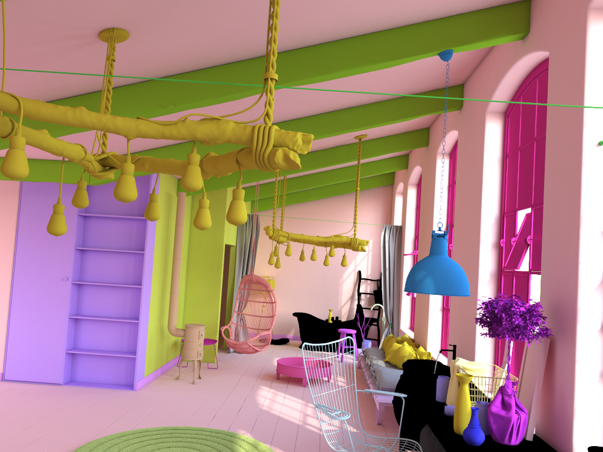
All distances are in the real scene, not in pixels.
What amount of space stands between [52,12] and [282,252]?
962 centimetres

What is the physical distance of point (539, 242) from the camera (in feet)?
14.2

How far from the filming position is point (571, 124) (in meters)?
3.39

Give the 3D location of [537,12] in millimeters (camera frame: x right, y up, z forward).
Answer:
(1848, 1724, 4091)

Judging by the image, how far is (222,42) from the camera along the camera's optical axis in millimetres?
3918

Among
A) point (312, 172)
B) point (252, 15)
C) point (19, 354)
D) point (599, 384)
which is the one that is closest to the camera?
point (599, 384)

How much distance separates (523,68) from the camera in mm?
4626

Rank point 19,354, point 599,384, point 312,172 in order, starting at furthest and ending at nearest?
point 312,172 → point 19,354 → point 599,384

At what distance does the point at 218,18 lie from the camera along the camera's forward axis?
3.56m

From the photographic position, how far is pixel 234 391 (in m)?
7.35

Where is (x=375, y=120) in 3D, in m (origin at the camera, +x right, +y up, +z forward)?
(0.89, 1.34, 6.28)

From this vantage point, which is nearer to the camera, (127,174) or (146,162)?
(127,174)

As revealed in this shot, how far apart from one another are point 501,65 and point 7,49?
4.09 meters

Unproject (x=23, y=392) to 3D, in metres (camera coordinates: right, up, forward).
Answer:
(-3.51, -2.04, 6.61)

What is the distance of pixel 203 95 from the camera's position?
4.31 metres

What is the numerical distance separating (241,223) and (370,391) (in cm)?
273

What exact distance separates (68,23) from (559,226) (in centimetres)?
342

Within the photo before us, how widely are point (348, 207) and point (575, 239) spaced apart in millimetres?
9296

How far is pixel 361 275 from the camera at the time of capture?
40.4 ft

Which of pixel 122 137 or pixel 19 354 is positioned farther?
pixel 19 354

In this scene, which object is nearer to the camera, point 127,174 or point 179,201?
point 127,174

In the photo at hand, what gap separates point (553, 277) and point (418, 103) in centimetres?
334

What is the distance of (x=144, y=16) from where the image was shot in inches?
132
